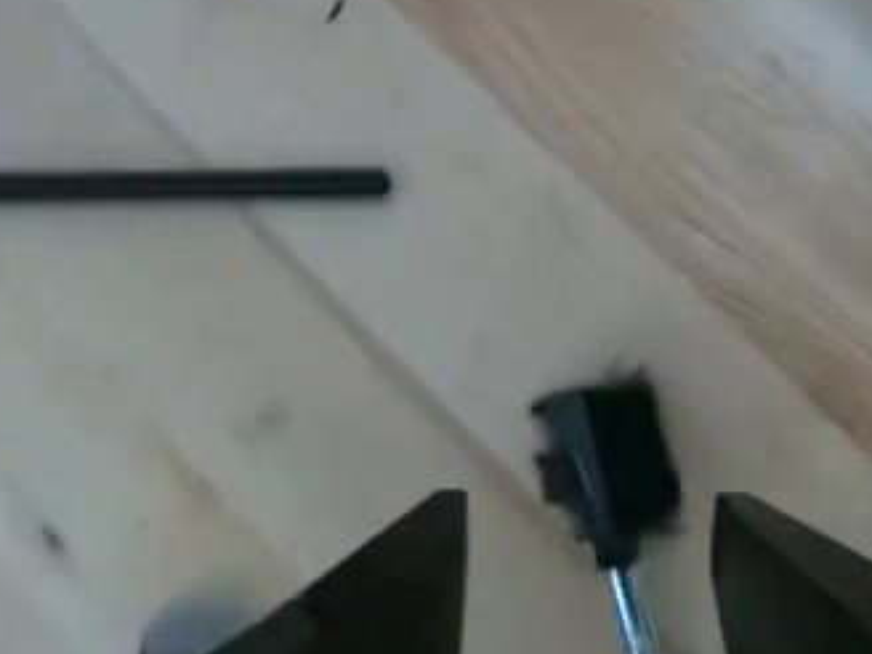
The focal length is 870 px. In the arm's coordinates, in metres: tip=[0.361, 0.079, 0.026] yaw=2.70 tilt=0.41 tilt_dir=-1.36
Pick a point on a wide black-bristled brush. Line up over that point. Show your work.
Wide black-bristled brush: at (612, 503)
Where the gripper would land: (627, 490)
Offset right in the image ≈ -0.002 m
Offset up in the image ≈ -0.002 m
Image right, in the arm's axes = (cos(yaw), sin(yaw)) = (cos(2.70), sin(2.70)) = (-0.904, 0.427)
Image up, in the arm's axes = (-sin(yaw), cos(yaw)) = (-0.427, -0.904)
Move = offset right · image right + offset up · image up = -0.002 · (-0.904, 0.427) + (-0.002) · (-0.427, -0.904) = (0.003, 0.001) m
New position = tip + move = (0.361, 0.079) + (0.003, 0.001) = (0.364, 0.080) m
Length of the move = √(0.003² + 0.001²) = 0.003 m
Lined up before moving (within 0.02 m)? 0.003 < 0.02, so yes
